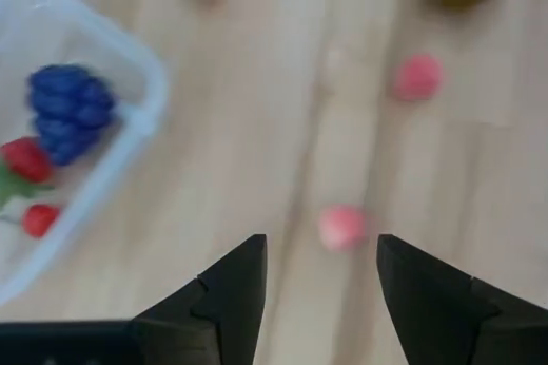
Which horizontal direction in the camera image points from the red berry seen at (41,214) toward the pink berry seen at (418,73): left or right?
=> right
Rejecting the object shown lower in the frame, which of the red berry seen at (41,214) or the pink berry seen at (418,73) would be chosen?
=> the pink berry
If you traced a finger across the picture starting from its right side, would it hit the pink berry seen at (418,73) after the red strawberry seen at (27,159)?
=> no
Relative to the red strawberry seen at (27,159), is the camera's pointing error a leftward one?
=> no
